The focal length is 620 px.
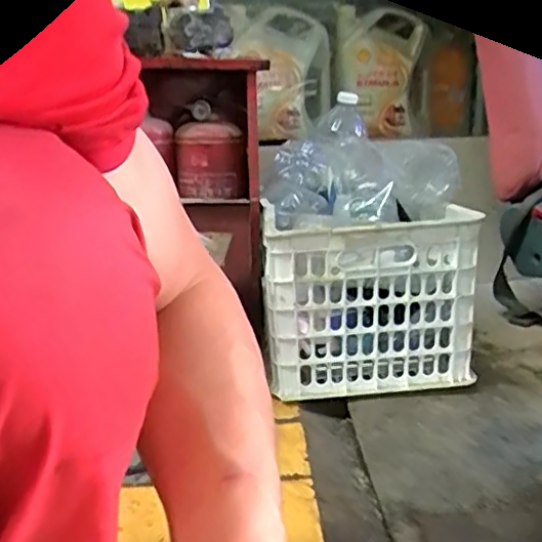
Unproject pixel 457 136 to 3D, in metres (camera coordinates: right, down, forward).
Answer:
(0.456, -0.327, 1.509)

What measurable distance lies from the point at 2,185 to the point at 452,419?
2.825 feet

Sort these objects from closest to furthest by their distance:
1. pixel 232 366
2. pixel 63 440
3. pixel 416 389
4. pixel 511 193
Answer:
pixel 63 440 < pixel 232 366 < pixel 416 389 < pixel 511 193

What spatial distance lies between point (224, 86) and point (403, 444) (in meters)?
0.70

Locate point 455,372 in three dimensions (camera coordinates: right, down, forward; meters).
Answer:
(0.306, 0.168, 1.010)

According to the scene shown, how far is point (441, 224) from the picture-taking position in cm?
97.1

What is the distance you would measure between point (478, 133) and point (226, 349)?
47.71 inches

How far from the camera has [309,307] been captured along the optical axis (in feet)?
3.15

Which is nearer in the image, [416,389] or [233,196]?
[416,389]

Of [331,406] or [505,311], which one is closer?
[331,406]

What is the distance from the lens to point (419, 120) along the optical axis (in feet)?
4.54

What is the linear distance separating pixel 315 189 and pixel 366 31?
0.43 meters

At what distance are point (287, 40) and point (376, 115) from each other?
0.25 metres

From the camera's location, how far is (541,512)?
734 mm

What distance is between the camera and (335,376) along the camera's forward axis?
1.00 metres

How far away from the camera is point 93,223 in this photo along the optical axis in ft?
0.71

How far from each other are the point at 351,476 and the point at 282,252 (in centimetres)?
33.1

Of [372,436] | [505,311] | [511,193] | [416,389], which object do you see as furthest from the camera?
[505,311]

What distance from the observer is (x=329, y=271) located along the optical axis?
0.93 m

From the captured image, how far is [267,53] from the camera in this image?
132.3cm

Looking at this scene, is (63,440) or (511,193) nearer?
(63,440)

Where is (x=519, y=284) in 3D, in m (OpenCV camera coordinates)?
(0.537, 0.029, 1.316)

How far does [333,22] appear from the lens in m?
1.36
